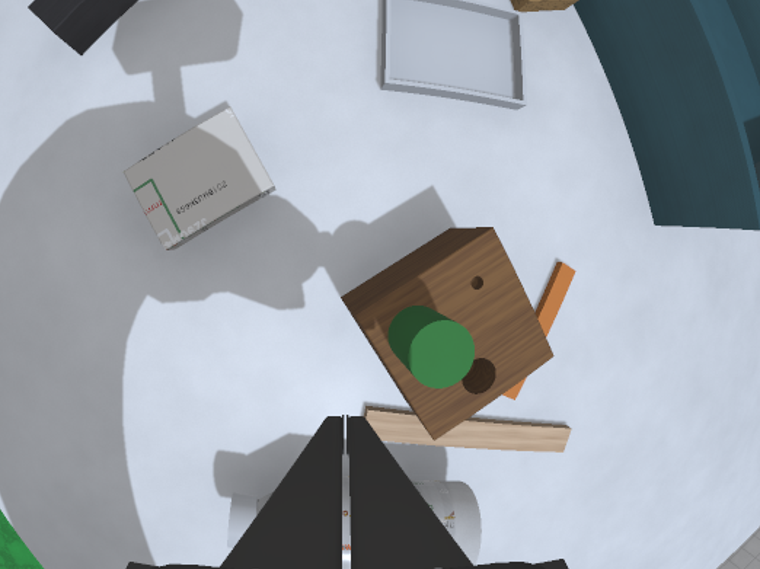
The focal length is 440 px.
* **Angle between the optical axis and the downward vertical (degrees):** 13 deg
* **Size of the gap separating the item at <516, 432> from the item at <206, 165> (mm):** 122 mm
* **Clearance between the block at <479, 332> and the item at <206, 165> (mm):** 63 mm
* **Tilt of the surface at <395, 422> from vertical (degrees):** 90 deg
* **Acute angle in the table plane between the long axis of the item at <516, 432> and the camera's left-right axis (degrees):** 12 deg
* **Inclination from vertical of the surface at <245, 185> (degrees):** 90 deg
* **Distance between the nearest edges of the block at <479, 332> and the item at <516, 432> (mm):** 6 mm
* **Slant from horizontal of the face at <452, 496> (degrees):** 77 deg
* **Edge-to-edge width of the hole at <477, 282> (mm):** 6 mm
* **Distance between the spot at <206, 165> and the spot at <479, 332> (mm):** 141 mm
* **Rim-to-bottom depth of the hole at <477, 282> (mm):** 6 mm
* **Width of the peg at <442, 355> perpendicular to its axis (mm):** 24 mm
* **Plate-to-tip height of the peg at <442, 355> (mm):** 32 mm
